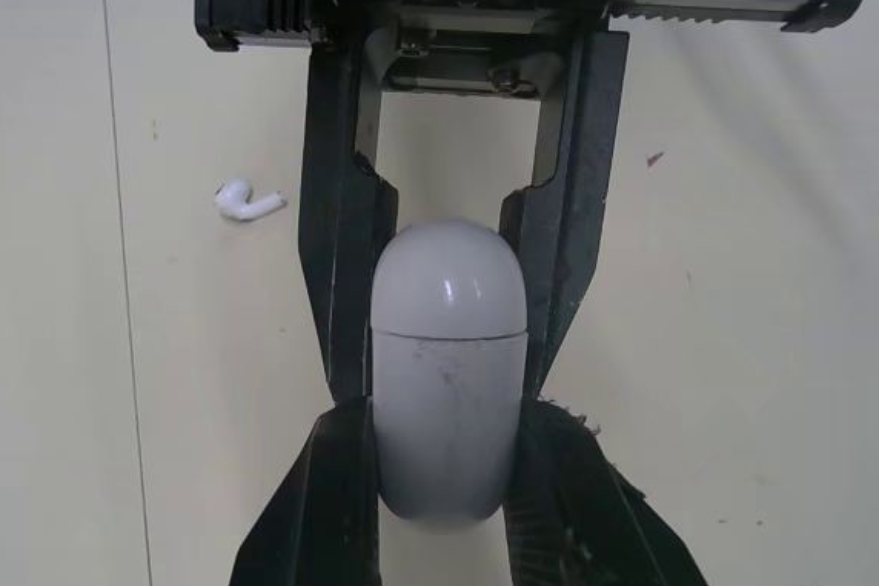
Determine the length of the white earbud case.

It's 4.1 cm long.

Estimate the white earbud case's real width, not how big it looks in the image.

Maybe 2.0 cm.

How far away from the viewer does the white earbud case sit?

7.6 cm from the camera.

